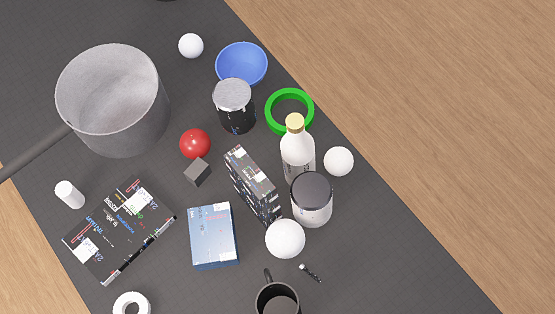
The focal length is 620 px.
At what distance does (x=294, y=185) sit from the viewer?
1.07 meters

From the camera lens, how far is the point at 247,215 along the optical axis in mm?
1171

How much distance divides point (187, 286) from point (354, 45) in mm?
1416

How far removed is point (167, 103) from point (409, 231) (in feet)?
1.76

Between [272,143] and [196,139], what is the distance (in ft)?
0.50

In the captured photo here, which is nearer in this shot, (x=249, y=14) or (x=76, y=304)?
(x=76, y=304)

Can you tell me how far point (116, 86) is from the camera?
1301 mm

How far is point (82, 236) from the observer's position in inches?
45.55

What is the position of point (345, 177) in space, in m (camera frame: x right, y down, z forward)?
(0.130, 0.040, 1.187)

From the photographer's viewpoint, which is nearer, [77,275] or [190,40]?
[77,275]

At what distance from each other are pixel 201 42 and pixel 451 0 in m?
1.38

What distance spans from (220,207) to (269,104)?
239 mm

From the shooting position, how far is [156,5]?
1.38 m

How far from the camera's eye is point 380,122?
85.30 inches

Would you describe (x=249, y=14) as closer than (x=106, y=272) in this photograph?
No

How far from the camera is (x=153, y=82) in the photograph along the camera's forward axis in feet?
4.26

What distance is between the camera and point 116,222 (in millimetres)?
1164

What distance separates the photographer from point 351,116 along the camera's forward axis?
218.3 cm

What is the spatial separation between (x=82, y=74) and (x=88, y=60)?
3.4cm

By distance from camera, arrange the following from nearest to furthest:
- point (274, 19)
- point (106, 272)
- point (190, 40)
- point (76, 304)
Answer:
1. point (106, 272)
2. point (190, 40)
3. point (76, 304)
4. point (274, 19)

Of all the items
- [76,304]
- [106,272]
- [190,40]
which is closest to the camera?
[106,272]

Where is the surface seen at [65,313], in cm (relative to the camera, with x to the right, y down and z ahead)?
(-67.8, 50.0, 197.7)

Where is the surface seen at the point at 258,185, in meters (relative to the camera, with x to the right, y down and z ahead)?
(-0.030, 0.046, 0.999)
